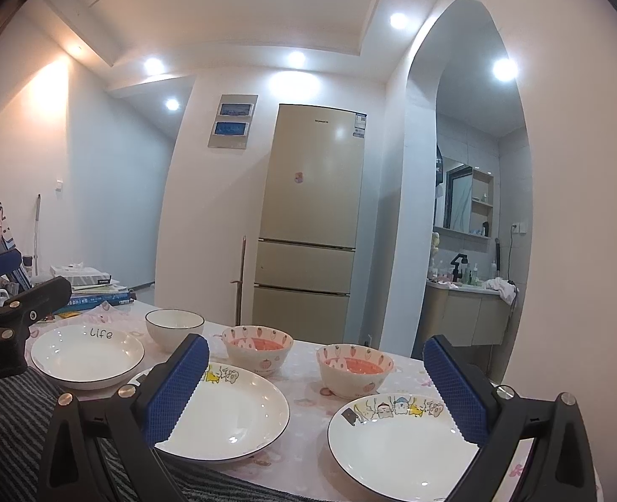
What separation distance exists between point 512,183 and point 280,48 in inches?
88.91

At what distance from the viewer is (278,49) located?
1597mm

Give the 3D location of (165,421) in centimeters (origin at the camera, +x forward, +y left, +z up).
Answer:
(6.0, 4.7, -5.4)

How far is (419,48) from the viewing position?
114.7 centimetres

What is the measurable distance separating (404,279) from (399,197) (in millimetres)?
490

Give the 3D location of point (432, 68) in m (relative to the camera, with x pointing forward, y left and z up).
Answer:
(1.262, -0.807, 1.227)

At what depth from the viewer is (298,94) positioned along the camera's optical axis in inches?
72.76

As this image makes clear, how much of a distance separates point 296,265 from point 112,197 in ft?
8.668

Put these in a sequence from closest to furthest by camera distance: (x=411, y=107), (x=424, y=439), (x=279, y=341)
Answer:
(x=424, y=439)
(x=279, y=341)
(x=411, y=107)

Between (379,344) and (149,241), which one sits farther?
(149,241)

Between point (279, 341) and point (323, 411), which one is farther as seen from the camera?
point (279, 341)

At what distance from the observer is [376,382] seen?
32.7 cm

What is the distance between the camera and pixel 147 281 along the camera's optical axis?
343.0 cm

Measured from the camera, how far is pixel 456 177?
1886 mm

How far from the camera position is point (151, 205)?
3282 mm

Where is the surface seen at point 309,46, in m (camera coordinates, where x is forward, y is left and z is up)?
(1.541, 0.006, 1.577)

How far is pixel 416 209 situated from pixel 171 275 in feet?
5.934

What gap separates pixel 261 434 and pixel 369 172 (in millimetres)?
1895

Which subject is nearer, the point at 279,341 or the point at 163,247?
the point at 279,341

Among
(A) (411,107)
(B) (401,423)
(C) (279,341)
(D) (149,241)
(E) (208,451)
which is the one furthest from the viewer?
(D) (149,241)

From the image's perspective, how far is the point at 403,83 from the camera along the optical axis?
1444 mm

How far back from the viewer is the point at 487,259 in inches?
74.23

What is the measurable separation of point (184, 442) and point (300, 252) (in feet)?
3.901
